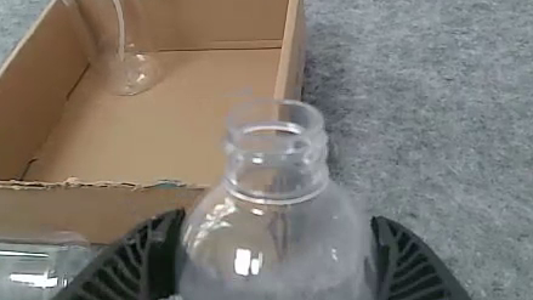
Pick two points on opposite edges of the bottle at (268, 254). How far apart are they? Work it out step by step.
Physical size ≈ 4.2 cm
Edges: (177, 254), (374, 254)
Apparent size = 374 - 177 = 197 px
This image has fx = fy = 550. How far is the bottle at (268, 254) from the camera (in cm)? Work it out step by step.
Distance = focal length * physical size / apparent size = 550 * 4.2 / 197 = 11.7 cm
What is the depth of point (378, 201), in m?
0.26
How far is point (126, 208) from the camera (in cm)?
23.4
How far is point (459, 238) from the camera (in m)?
0.24
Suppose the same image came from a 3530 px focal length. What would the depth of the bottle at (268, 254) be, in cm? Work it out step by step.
Distance = focal length * physical size / apparent size = 3530 * 4.2 / 197 = 75.3 cm
